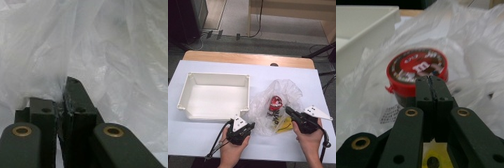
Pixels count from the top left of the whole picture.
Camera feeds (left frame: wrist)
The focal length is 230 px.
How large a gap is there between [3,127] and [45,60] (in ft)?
0.147

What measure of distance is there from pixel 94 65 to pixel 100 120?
43 mm

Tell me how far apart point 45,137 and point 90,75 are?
48 mm

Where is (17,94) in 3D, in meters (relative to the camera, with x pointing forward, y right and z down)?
(0.097, -0.028, 0.005)

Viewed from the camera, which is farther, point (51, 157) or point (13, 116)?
point (13, 116)

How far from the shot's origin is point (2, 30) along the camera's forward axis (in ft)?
0.362

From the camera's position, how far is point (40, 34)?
101mm

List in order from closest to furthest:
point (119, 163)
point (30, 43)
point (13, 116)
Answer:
point (119, 163) < point (30, 43) < point (13, 116)

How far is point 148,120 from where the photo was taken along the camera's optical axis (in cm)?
12.8

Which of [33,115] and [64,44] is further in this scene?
[64,44]

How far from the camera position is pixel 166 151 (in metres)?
0.132

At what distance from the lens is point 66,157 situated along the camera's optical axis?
0.083 m

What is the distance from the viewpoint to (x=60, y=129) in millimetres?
89

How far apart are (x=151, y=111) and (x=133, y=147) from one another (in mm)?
65

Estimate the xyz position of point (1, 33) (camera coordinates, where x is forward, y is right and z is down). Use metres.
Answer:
(0.111, -0.041, -0.025)

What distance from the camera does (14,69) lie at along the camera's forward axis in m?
0.099

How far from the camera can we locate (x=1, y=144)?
6.3cm
